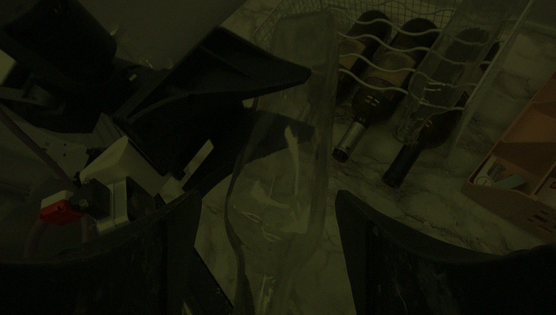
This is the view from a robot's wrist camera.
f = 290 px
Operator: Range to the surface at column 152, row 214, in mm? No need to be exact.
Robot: 108
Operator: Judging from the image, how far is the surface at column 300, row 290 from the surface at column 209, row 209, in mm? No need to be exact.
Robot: 234
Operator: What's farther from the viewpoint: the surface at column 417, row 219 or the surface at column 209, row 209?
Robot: surface at column 209, row 209
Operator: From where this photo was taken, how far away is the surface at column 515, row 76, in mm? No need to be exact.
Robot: 483
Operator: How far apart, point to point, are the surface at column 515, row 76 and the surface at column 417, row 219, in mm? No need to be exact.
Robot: 307
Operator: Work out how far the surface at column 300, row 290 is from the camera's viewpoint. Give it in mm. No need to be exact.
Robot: 444
